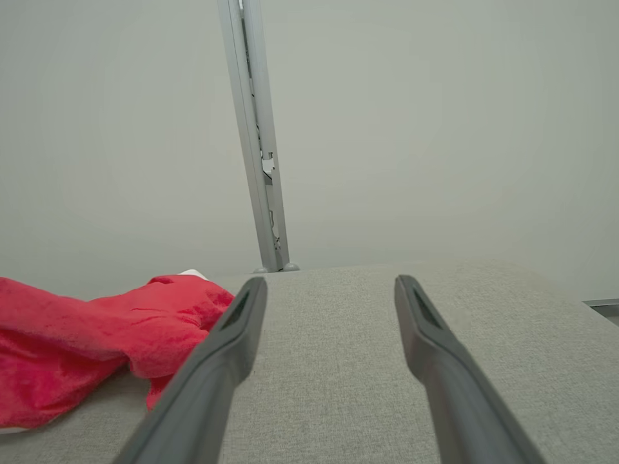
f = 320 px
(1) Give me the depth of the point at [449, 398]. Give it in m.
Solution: Roughly 0.065m
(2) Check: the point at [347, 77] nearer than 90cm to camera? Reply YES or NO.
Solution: YES
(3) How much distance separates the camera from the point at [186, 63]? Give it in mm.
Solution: Roughly 603mm
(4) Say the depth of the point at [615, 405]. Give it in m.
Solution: Roughly 0.219m
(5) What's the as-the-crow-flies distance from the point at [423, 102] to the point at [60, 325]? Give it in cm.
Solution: Roughly 64.4cm
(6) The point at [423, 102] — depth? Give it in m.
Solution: Roughly 0.618m
